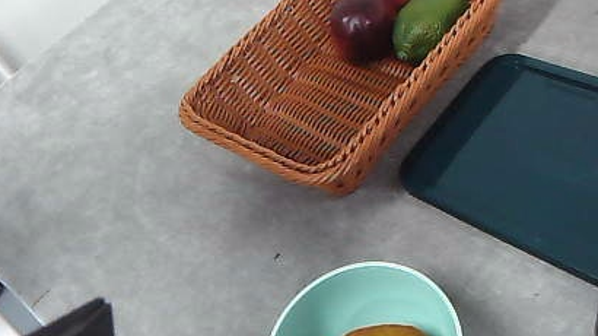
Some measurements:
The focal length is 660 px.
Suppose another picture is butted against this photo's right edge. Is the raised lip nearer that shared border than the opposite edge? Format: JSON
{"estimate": "yes"}
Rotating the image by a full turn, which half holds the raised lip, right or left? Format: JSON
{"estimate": "right"}
